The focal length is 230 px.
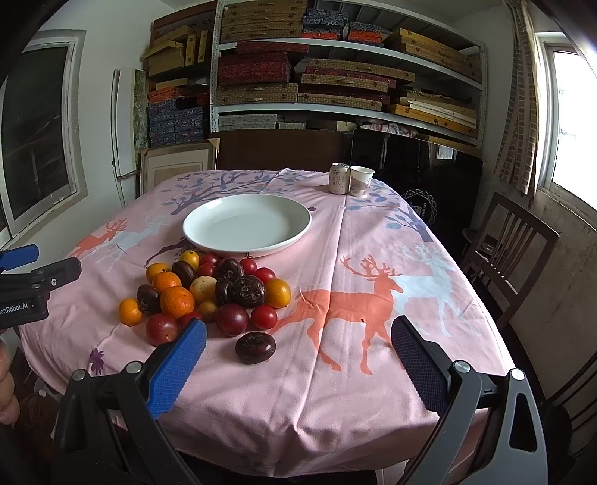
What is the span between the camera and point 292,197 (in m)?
0.642

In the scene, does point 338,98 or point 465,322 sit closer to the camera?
point 465,322

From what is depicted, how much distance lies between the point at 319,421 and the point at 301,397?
30mm

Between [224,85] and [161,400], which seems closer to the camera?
[161,400]

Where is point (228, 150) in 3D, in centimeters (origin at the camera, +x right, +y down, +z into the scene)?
(-47.9, -68.9, 136.9)

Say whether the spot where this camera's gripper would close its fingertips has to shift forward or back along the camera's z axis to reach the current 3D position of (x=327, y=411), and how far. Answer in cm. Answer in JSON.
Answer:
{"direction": "forward", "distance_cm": 4.2}

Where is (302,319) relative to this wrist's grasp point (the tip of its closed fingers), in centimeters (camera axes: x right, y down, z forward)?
(0.2, 4.5, 14.8)

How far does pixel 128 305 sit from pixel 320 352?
248mm

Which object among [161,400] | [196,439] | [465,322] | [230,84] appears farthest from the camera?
[230,84]

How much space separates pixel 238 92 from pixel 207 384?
5.061 ft

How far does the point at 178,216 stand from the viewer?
51.7cm

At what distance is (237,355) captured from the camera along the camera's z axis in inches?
8.84

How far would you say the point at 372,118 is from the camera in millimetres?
1277

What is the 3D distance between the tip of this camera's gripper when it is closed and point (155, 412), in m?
0.093

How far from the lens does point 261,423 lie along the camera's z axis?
157mm

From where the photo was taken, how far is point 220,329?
24.2 cm

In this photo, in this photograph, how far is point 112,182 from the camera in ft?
3.755

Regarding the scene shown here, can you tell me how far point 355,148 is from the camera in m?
1.241

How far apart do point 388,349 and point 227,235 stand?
13.84 inches

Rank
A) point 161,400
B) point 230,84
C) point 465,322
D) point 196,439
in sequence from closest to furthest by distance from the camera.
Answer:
1. point 161,400
2. point 196,439
3. point 465,322
4. point 230,84

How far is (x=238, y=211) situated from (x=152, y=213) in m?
0.255

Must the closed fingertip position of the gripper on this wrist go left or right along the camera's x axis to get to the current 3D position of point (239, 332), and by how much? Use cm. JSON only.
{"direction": "left", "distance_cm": 6.9}

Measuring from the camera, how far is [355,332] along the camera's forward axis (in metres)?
0.262

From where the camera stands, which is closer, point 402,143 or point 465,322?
point 465,322

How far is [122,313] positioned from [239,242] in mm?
248

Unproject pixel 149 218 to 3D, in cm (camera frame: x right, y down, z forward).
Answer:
(-39.0, -9.2, 49.7)

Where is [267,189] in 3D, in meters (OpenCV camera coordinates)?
(-0.102, -0.202, 0.697)
